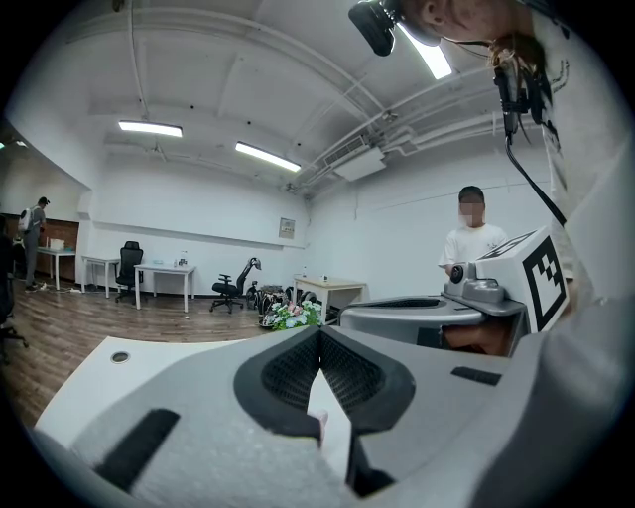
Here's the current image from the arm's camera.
Comparing how far the spot at pixel (x=398, y=283) and the spot at pixel (x=253, y=176) are from the camera, the farther is the spot at pixel (x=253, y=176).
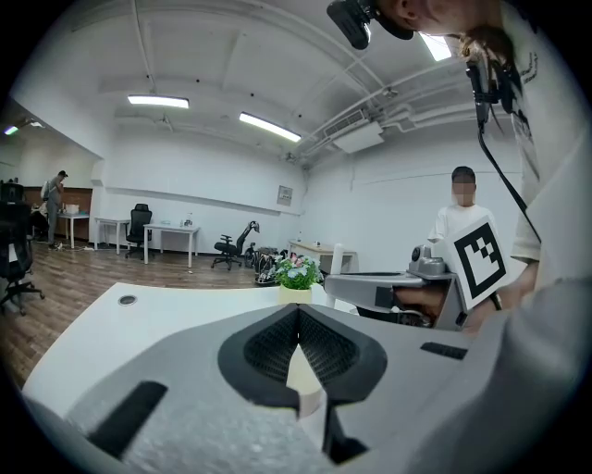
Comparing how far the spot at pixel (x=346, y=162) and the spot at pixel (x=399, y=255) are from the camera, the farther is the spot at pixel (x=346, y=162).
